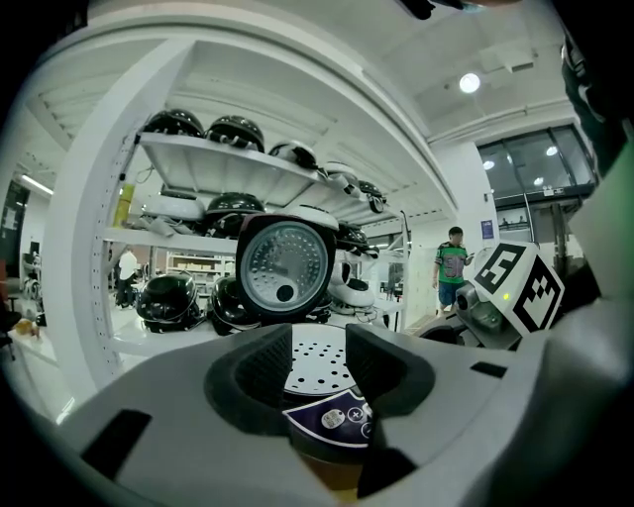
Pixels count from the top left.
In the comparison between the shelf seen at (x=229, y=163) and the spot at pixel (x=385, y=205), the closer to the camera is the shelf seen at (x=229, y=163).
The estimated depth of the spot at pixel (x=331, y=118) from the camera is 128cm.
In terms of distance to the camera, between the spot at pixel (x=212, y=261) and the lid seen at (x=283, y=266) the larger belongs to the spot at pixel (x=212, y=261).
For the spot at pixel (x=384, y=240) versus the spot at pixel (x=431, y=218), closer to the camera is the spot at pixel (x=431, y=218).
From the viewpoint of this photo, the spot at pixel (x=442, y=145) is 283cm away.
The spot at pixel (x=383, y=255) lies at roughly 107cm from the camera.
Between the lid seen at (x=283, y=266) and the shelf seen at (x=229, y=163), the distance is 65cm.
A straight line from the spot at pixel (x=442, y=145) to the spot at pixel (x=212, y=261) would be 772cm long.
